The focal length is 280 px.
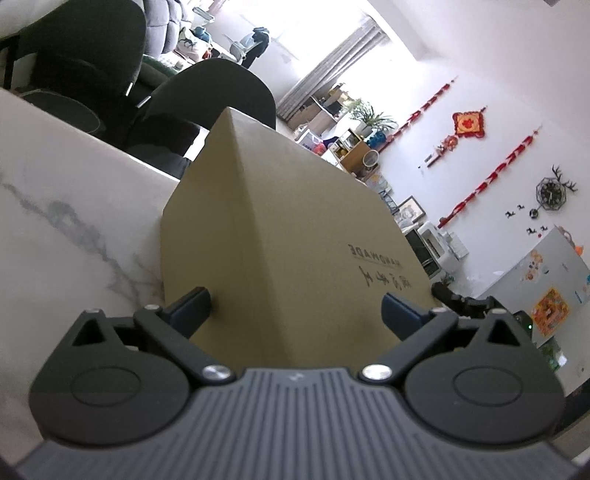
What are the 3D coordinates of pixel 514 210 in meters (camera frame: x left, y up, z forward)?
(-1.700, 0.154, 1.643)

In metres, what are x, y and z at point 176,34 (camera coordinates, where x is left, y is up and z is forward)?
(1.058, 1.699, 1.752)

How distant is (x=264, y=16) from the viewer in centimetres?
337.0

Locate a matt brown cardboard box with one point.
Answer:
[295, 229]

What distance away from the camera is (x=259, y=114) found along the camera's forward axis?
905 mm

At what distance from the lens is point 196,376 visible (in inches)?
2.55

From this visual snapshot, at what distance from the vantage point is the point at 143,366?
61 mm

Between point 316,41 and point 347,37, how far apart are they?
20.28 inches

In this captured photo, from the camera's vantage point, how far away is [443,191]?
2.295 metres

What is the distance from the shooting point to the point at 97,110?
716 mm

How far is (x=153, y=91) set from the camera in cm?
66.0

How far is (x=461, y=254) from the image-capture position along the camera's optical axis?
1877 millimetres

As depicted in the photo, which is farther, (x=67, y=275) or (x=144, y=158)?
(x=144, y=158)

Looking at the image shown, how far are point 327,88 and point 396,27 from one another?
5.927 feet

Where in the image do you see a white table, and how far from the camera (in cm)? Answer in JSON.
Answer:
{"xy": [74, 207], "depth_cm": 19.0}

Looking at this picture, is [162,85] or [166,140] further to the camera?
[166,140]

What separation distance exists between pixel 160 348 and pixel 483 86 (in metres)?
3.419

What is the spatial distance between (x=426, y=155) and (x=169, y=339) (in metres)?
2.999

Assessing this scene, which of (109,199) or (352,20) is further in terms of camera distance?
(352,20)
